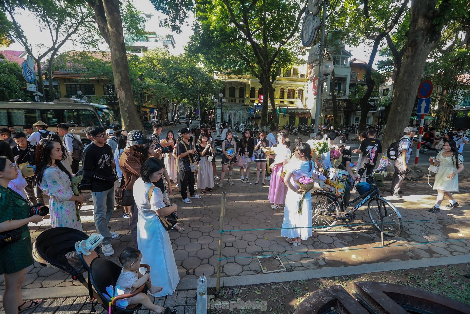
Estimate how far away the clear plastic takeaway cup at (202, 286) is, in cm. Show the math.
Edge pixels: (202, 273), (202, 295)
Actual size ~ 22.3 cm
Size in pixels = 295 - 273 = 22 px
Focal length ~ 220 px
Depth = focal length * actual size / size in pixels = 220 * 22.3 / 22 = 223.0 cm
